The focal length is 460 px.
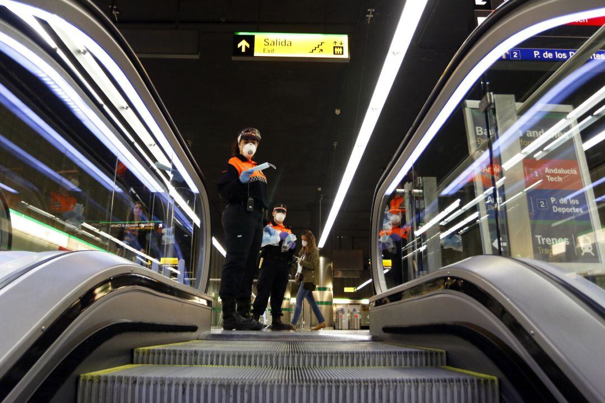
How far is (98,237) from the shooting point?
3547 millimetres

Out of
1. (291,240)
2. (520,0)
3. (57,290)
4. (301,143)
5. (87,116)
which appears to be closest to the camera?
(57,290)

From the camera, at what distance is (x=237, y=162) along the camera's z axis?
14.7ft

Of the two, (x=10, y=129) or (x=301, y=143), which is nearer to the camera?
(x=10, y=129)

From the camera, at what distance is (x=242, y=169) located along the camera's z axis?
4445 millimetres

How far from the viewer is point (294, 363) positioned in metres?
2.45

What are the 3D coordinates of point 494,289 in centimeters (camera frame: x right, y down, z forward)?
(73, 33, 172)

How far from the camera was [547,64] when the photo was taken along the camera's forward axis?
5156mm

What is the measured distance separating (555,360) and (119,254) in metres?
3.20

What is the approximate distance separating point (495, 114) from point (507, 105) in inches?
11.6

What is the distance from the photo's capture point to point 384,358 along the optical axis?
8.14ft

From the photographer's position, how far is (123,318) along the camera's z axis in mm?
2152

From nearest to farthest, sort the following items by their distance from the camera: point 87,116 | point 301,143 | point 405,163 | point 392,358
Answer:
point 392,358
point 87,116
point 405,163
point 301,143

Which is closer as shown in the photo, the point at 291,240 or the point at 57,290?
the point at 57,290

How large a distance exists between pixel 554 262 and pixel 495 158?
1.71 meters

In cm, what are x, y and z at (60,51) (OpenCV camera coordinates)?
(-156, -97, 293)

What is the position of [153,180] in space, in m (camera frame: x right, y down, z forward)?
(-1.34, -0.19, 4.11)

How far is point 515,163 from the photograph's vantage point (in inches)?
119

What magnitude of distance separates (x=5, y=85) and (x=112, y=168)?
1095 millimetres

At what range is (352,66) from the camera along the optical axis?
910 centimetres

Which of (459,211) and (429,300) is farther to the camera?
(459,211)

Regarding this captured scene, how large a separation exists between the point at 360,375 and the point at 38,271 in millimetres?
1317

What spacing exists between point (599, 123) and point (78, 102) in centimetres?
393
